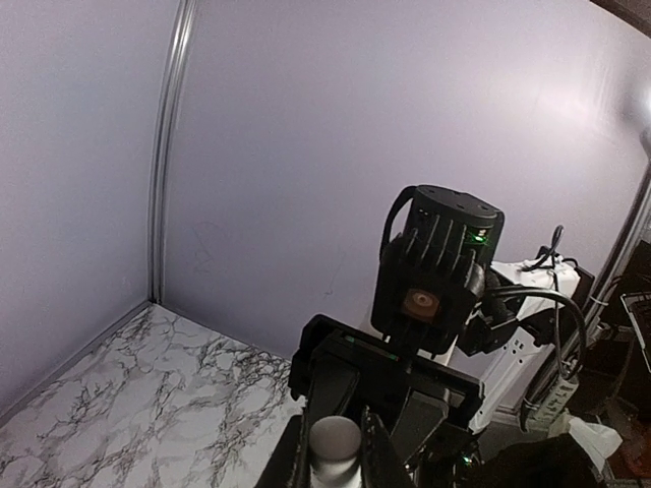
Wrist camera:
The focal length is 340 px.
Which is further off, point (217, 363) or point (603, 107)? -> Point (217, 363)
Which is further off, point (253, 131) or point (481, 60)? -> Point (253, 131)
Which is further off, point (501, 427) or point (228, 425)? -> Point (501, 427)
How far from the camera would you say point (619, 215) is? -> Approximately 20.8 inches
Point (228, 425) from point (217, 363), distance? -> Approximately 6.5 inches
